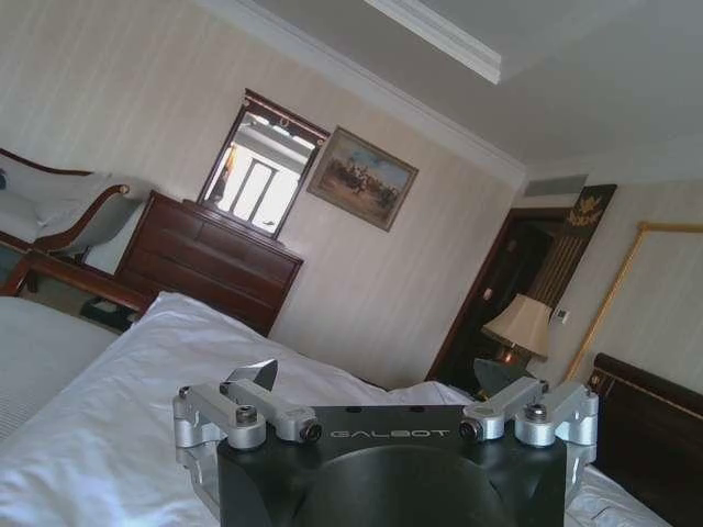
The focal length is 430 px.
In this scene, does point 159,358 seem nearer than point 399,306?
Yes

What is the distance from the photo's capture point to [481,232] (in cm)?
378.7

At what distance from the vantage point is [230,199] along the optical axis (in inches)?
130.69

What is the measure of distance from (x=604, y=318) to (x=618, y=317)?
0.09 metres

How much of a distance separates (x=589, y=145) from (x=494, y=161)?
0.89 metres

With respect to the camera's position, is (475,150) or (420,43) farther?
(475,150)

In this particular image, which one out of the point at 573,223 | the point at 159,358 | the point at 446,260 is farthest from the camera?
the point at 446,260

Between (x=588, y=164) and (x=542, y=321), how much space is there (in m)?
1.29

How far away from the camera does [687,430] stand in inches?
67.37

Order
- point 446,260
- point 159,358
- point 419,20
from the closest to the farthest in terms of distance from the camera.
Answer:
point 159,358, point 419,20, point 446,260

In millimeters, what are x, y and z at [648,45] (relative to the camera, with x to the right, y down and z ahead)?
(1283, -970, 1867)

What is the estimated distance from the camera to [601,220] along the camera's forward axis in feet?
8.89

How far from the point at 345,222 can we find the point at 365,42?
4.345 feet

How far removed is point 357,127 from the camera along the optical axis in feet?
11.38

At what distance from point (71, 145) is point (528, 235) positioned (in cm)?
357.1

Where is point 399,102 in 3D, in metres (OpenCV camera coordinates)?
(0.374, -1.349, 3.506)

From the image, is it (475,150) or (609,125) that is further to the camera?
(475,150)

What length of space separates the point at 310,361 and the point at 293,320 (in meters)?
1.94

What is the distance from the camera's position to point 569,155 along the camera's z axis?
3.20 metres

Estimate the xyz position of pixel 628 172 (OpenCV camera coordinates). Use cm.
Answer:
(171.5, -59.6, 267.2)

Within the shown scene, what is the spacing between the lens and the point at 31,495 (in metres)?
0.55

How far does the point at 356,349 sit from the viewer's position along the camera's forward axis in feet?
12.15

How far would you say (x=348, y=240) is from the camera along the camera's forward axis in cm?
357.4
